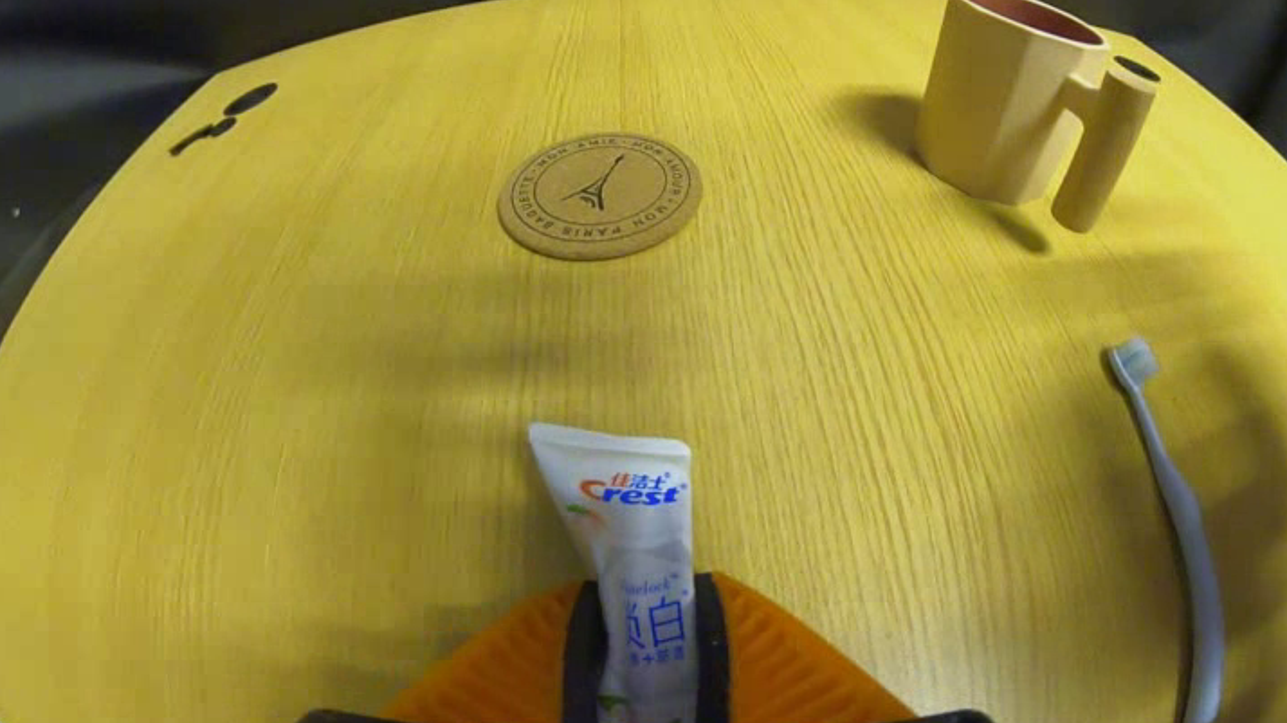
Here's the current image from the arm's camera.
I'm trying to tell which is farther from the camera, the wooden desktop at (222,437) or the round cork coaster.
the round cork coaster

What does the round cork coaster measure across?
around 91 millimeters

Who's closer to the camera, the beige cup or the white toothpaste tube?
the white toothpaste tube

